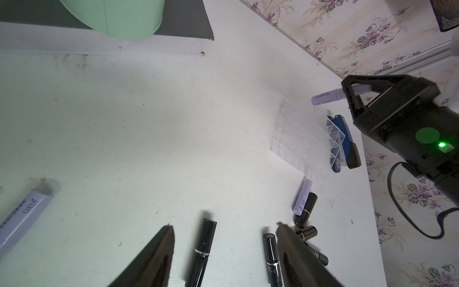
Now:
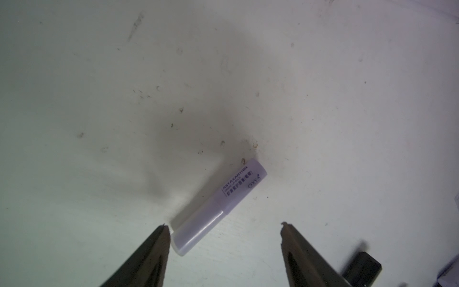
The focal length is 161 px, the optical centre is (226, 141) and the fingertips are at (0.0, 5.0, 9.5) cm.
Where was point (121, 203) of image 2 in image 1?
out of view
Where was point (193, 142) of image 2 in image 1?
out of view
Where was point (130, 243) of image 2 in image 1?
out of view
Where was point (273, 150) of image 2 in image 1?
[67, 175]
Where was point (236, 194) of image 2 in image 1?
[12, 223]
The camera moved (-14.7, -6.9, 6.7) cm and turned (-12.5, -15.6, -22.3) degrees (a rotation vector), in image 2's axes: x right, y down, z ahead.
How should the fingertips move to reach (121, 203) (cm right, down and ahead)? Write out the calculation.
Match in image 1: out of view, so can't triangulate
Estimated depth ≈ 10.9 cm
Right of the camera ≈ -7.1 cm
Down from the camera ≈ 3.9 cm
Offset = (right, down, depth) - fingertips = (-7.1, 3.9, 10.9) - (0.0, 5.0, 9.5) = (-7.1, -1.1, 1.4) cm
Between the fingers? no
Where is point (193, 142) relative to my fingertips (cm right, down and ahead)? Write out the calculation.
Match in image 1: out of view, so can't triangulate
Estimated depth ≈ 11.6 cm
Right of the camera = (x - centre x) * depth / focal length = (193 - 226) * 11.6 / 161 = -2.4 cm
Down from the camera = (y - centre y) * depth / focal length = (142 - 141) * 11.6 / 161 = 0.1 cm
Offset = (right, down, depth) - fingertips = (-2.4, 0.1, 11.6) - (0.0, 5.0, 9.5) = (-2.4, -4.9, 2.1) cm
Between the fingers? no
